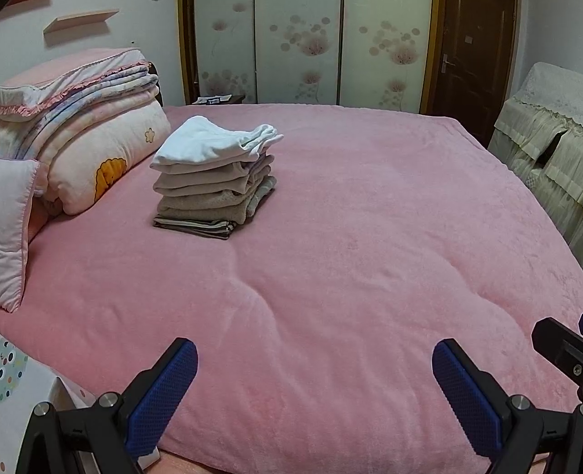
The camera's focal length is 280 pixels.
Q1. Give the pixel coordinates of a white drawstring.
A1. This image doesn't seem to have a white drawstring in it.

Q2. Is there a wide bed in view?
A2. yep

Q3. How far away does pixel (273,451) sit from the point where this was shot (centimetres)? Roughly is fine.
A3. I'd estimate 31 cm.

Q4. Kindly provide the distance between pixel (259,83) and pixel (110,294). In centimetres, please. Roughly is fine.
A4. About 225 cm.

